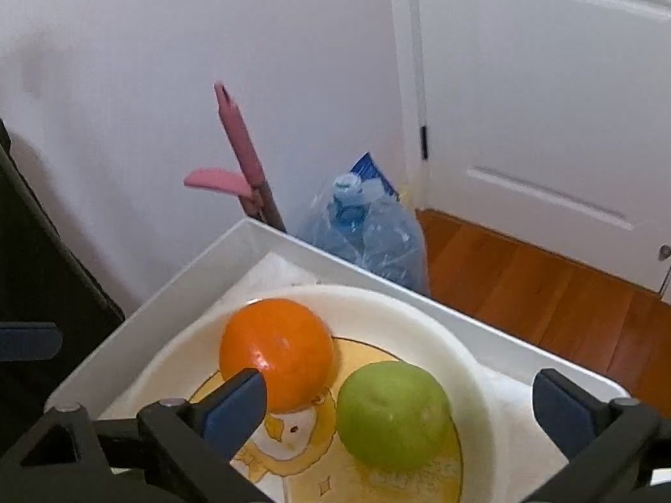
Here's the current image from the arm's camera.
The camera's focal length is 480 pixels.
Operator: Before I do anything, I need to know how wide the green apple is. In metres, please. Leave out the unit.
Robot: 0.052
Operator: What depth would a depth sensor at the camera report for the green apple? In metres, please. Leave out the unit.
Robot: 0.202
